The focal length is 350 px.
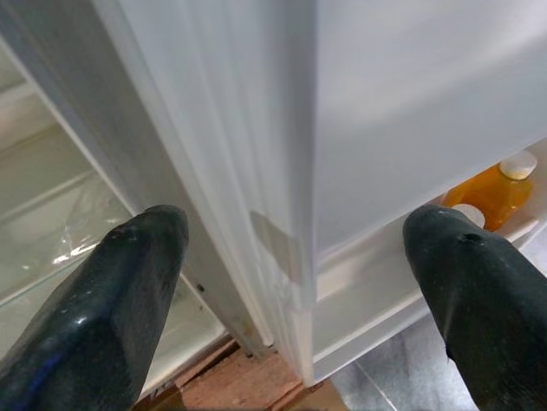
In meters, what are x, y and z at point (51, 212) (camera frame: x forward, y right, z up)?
(0.457, -0.287, -0.009)

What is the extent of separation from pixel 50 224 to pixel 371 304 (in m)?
0.42

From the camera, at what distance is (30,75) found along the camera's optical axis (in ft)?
0.37

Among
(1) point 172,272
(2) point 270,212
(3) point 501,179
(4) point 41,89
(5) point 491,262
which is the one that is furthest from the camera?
(3) point 501,179

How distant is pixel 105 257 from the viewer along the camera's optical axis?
69 millimetres

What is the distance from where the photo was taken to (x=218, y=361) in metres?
0.59

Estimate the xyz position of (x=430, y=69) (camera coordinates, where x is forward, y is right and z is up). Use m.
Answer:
(0.231, 0.103, 0.089)

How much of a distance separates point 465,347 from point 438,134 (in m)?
0.19

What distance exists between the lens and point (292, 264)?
202mm

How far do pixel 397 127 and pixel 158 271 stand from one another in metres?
0.20

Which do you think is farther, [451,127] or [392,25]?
[451,127]

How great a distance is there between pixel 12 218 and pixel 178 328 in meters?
0.28

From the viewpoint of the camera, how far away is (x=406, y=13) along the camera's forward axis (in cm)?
19.0

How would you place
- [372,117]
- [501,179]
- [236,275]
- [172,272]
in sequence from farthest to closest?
[501,179] > [236,275] > [372,117] > [172,272]

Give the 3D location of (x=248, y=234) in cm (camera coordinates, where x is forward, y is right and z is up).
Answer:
(21.7, -1.5, -1.8)

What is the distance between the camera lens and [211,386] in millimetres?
572

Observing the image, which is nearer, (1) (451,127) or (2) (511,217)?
(1) (451,127)

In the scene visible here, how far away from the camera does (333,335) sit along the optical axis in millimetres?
413

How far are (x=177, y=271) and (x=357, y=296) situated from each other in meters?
0.42

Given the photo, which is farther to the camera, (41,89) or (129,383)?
(41,89)

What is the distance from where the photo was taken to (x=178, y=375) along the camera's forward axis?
574mm

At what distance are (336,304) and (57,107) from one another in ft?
1.38

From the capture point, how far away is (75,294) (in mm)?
61
